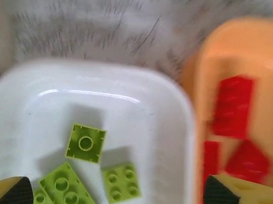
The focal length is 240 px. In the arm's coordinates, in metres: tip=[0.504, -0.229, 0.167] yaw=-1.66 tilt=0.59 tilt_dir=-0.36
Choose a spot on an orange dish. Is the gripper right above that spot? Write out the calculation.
Orange dish: at (257, 40)
Where the gripper would land: (93, 154)
Error right in the picture ≈ 0.166 m
Error up in the picture ≈ 0.109 m
Picture right, in the arm's axes = (cos(yaw), sin(yaw)) = (cos(-1.66), sin(-1.66)) = (-0.089, -0.996)
Picture up, in the arm's axes = (-sin(yaw), cos(yaw)) = (0.996, -0.089)
Move = error right × picture right + error up × picture up = 0.166 × (-0.089, -0.996) + 0.109 × (0.996, -0.089) = (0.094, -0.175) m
Target = tip + move = (0.504, -0.229) + (0.094, -0.175) = (0.598, -0.404) m
Length of the move = √(0.094² + (-0.175)²) = 0.199 m
Lined up (within 0.02 m)? 0.199 ≥ 0.02, so no
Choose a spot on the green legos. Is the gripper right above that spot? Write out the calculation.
Green legos: at (71, 197)
Where the gripper would land: (93, 154)
Error right in the picture ≈ -0.021 m
Error up in the picture ≈ -0.039 m
Picture right, in the arm's axes = (cos(yaw), sin(yaw)) = (cos(-1.66), sin(-1.66)) = (-0.089, -0.996)
Picture up, in the arm's axes = (-sin(yaw), cos(yaw)) = (0.996, -0.089)
Move = error right × picture right + error up × picture up = -0.021 × (-0.089, -0.996) + (-0.039) × (0.996, -0.089) = (-0.037, 0.024) m
Target = tip + move = (0.504, -0.229) + (-0.037, 0.024) = (0.467, -0.205) m
Length of the move = √((-0.037)² + 0.024²) = 0.044 m
Lined up (within 0.02 m)? 0.044 ≥ 0.02, so no
